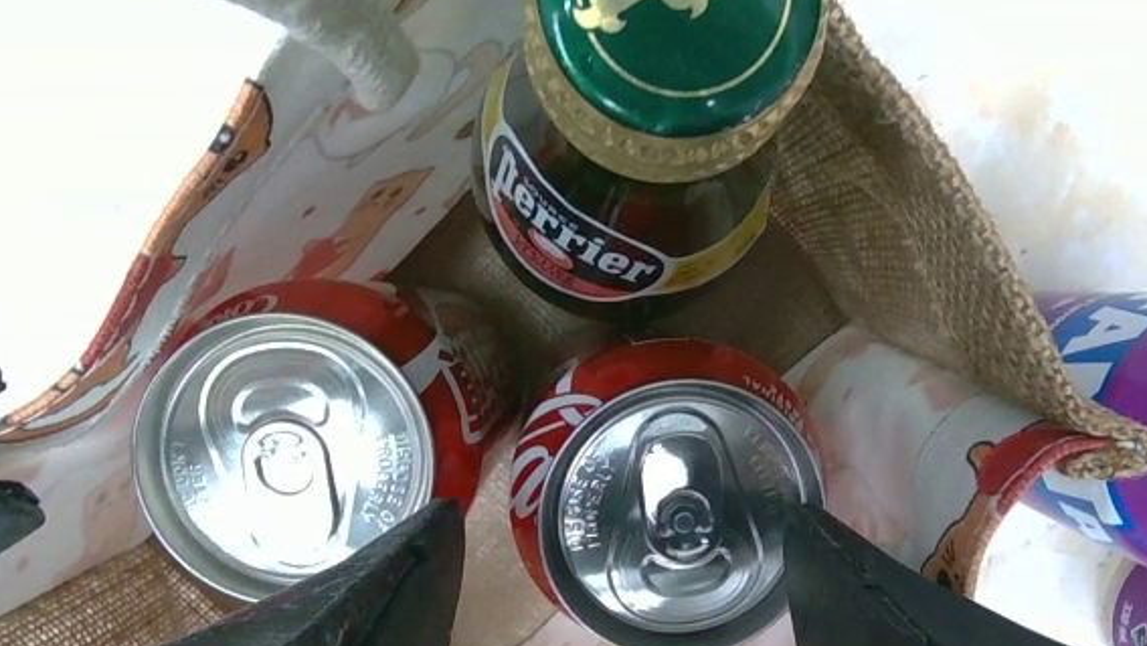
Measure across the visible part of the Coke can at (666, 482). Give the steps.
True span ≈ 6.0 cm
Edge pixels: (608, 641), (717, 344)
Span in the image = √((717 - 608)² + (641 - 344)²) = 316 px
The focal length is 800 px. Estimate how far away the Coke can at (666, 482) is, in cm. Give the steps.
Distance = focal length × true span / span in the image = 800 × 6.0 / 316 = 15.2 cm
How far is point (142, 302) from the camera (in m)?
0.112
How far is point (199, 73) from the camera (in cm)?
23.9
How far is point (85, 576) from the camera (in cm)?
20.8
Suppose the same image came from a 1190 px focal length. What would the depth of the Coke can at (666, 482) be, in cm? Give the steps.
Distance = focal length × true span / span in the image = 1190 × 6.0 / 316 = 22.6 cm
